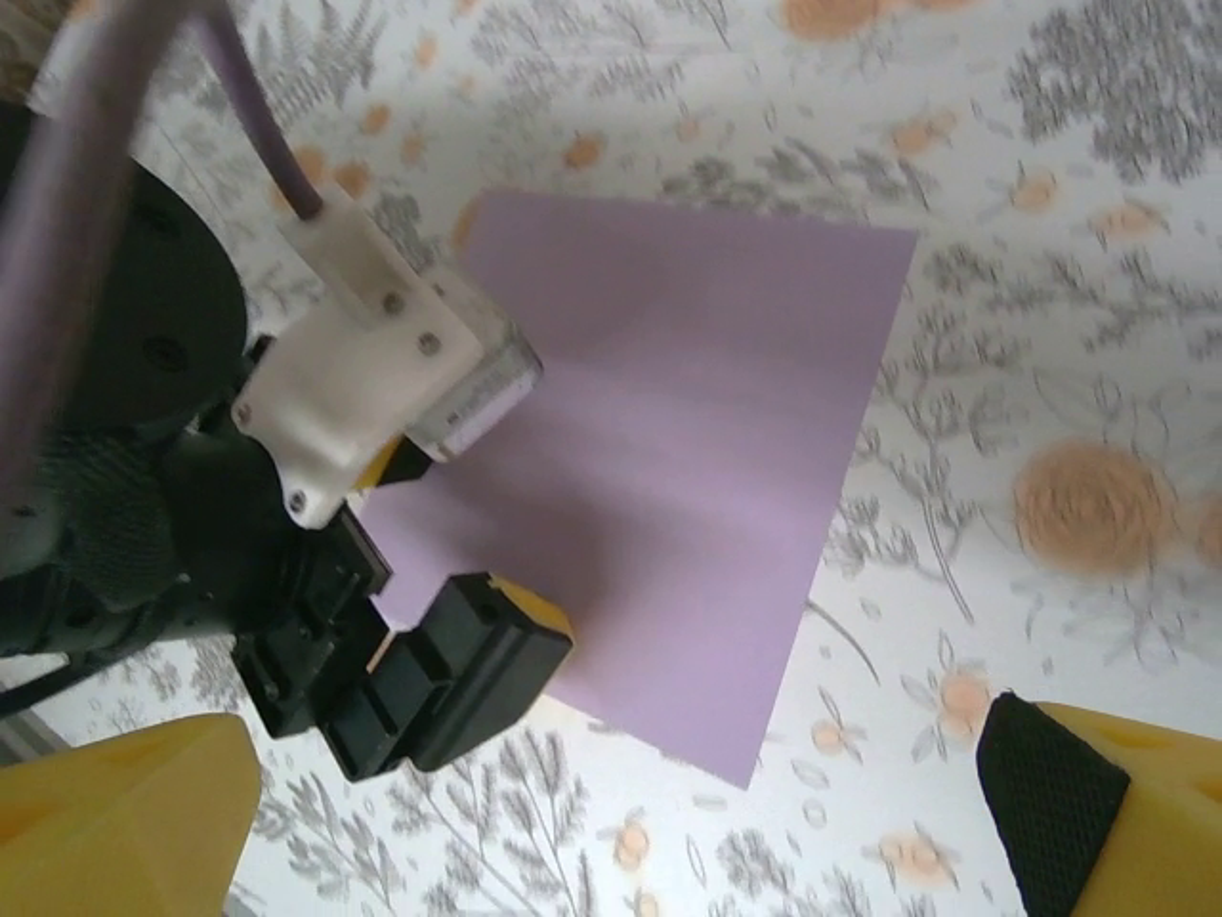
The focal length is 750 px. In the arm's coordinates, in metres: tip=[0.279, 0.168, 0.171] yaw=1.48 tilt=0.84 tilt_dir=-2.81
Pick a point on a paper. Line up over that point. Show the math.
Paper: at (655, 491)
Going straight down, the gripper lands at: (836, 713)
Offset right in the picture: about -0.056 m
Offset up in the picture: about 0.078 m
Picture right, in the arm's axes = (cos(yaw), sin(yaw)) = (cos(1.48), sin(1.48)) = (0.091, 0.996)
Picture up, in the arm's axes = (-sin(yaw), cos(yaw)) = (-0.996, 0.091)
Move = offset right * picture right + offset up * picture up = -0.056 * (0.091, 0.996) + 0.078 * (-0.996, 0.091) = (-0.083, -0.049) m
New position = tip + move = (0.279, 0.168) + (-0.083, -0.049) = (0.196, 0.119) m
Length of the move = sqrt((-0.083)^2 + (-0.049)^2) = 0.096 m
Lined up already (within 0.02 m)? 0.096 >= 0.02, so no
